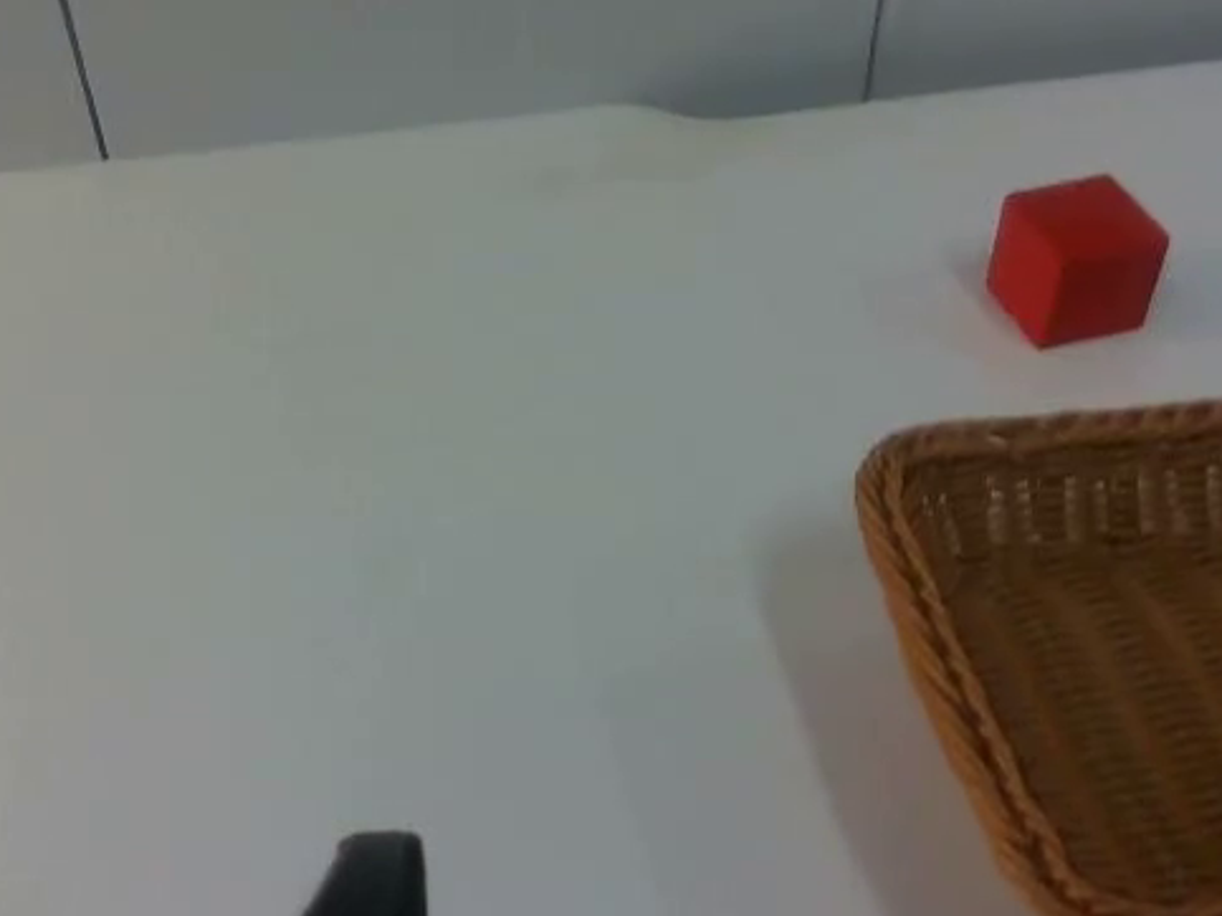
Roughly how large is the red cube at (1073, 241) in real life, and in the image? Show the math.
Actual size ≈ 6.6 cm
Opposite edges: (1062, 182), (1092, 336)
Size in the image = √((1092 − 1062)² + (336 − 182)²) = 157 px
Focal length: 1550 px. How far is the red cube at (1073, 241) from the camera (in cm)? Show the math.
Depth = focal length × actual size ÷ size in the image = 1550 × 6.6 ÷ 157 = 65.2 cm
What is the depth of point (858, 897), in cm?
47.2
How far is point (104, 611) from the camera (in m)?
0.571
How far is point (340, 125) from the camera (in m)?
0.804
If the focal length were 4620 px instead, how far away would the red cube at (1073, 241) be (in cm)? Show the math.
Depth = focal length × actual size ÷ size in the image = 4620 × 6.6 ÷ 157 = 194.2 cm
